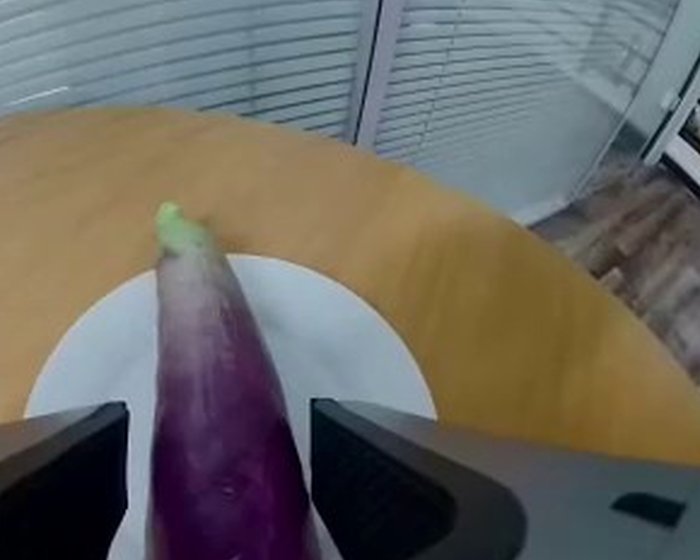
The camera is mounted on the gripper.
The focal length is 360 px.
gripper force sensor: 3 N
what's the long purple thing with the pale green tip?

an eggplant

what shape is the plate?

round

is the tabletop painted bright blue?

no, the tabletop is a light brown wood color.

What distance separates the spot at (375, 305) from the camera (centimeters)? A rough figure will do.

18

If I drew a straight line from the spot at (100, 129) to the eggplant at (228, 508), how long would it be (centimeters)? A rough figure will do.

26

What's the distance to the eggplant at (228, 508) from the camera position (centimeters)? A rough figure will do.

8

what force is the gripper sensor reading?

the gripper force sensor reads 3 n.

